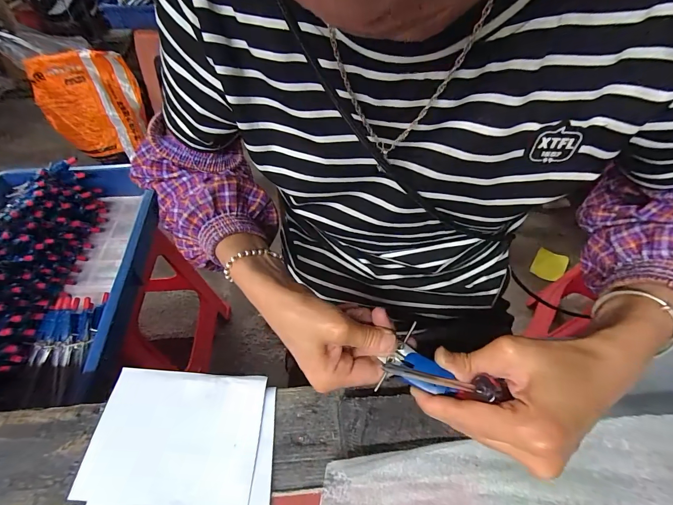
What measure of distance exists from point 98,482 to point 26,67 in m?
1.387

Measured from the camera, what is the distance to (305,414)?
281mm

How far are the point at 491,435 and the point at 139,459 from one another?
0.254 meters

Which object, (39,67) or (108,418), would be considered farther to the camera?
(39,67)

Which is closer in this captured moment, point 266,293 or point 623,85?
point 623,85

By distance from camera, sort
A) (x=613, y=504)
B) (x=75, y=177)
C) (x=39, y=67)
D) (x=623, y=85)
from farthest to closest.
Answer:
(x=39, y=67), (x=75, y=177), (x=613, y=504), (x=623, y=85)

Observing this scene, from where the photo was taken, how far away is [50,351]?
0.421m

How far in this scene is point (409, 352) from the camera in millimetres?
263

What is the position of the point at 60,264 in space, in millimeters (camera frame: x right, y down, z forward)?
(-421, 19, 490)

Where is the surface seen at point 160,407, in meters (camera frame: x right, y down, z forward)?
(-0.148, 0.130, 0.277)

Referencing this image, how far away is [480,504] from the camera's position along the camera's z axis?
0.246m

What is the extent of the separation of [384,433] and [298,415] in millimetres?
72

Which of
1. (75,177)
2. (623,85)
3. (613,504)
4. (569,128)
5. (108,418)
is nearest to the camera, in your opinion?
(623,85)

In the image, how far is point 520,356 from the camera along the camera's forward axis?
0.709ft

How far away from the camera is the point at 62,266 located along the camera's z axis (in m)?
0.492

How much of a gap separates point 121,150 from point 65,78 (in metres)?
0.275

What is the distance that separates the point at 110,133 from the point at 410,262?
133.2 centimetres

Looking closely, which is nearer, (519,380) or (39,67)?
(519,380)

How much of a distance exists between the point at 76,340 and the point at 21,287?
0.363ft

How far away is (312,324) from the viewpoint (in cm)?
24.6

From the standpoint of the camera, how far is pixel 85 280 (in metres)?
0.508

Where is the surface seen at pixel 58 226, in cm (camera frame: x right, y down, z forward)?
(-43.4, -4.1, 50.0)

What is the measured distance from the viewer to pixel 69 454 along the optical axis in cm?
25.1
